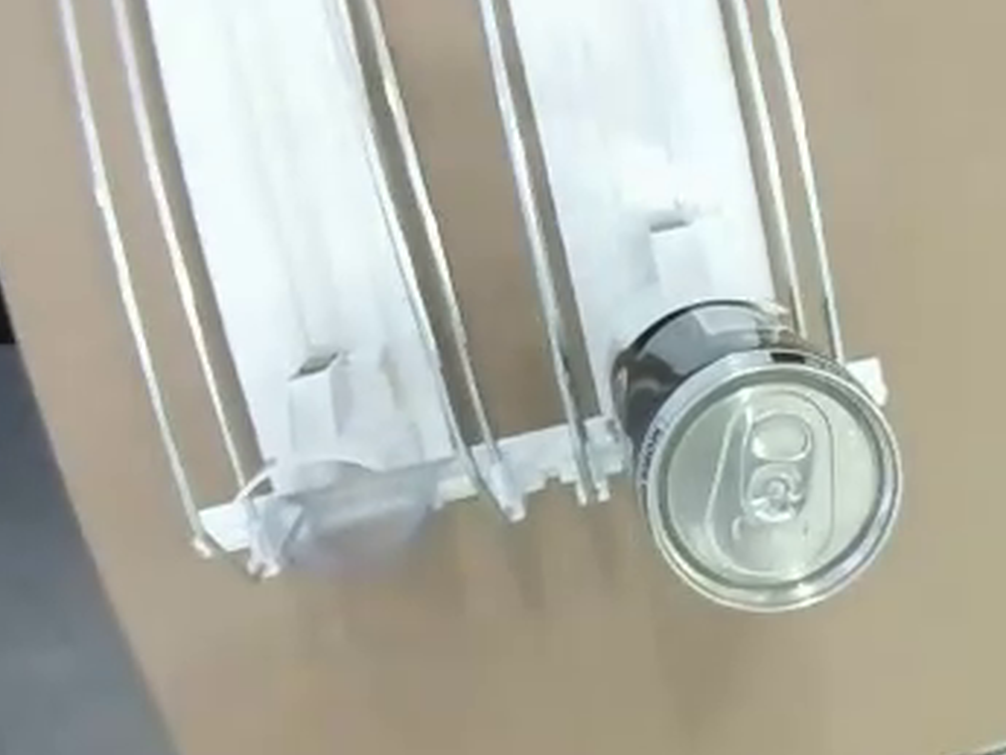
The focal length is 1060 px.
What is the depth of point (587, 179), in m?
0.33
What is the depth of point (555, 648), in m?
0.39
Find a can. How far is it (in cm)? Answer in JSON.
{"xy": [765, 453], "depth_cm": 21.2}
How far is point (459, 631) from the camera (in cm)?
38.3
